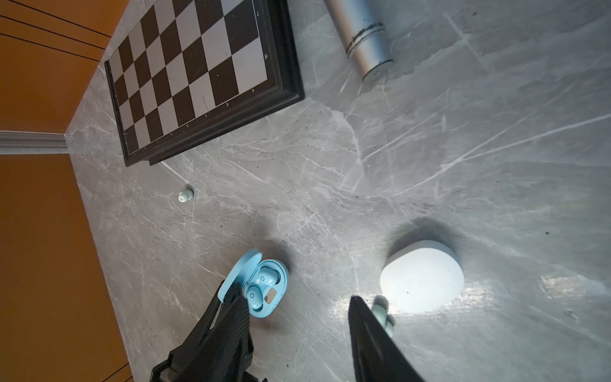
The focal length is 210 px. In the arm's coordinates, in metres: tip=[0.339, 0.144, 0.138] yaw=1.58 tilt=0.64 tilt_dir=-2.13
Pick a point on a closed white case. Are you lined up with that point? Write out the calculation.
Closed white case: pixel (422, 277)
Going straight down, the gripper lands at: (366, 225)
Error right in the picture ≈ 0.048 m
Error up in the picture ≈ -0.021 m
Picture right, in the arm's axes = (cos(yaw), sin(yaw)) = (cos(1.58), sin(1.58)) = (-0.009, 1.000)
Picture up, in the arm's axes = (-sin(yaw), cos(yaw)) = (-1.000, -0.009)
Move = error right * picture right + error up * picture up = 0.048 * (-0.009, 1.000) + (-0.021) * (-1.000, -0.009) = (0.021, 0.048) m
Target = tip + move = (0.339, 0.144) + (0.021, 0.048) = (0.360, 0.192) m
Length of the move = sqrt(0.021^2 + 0.048^2) = 0.052 m
Lined up (within 0.02 m)? 0.052 >= 0.02, so no
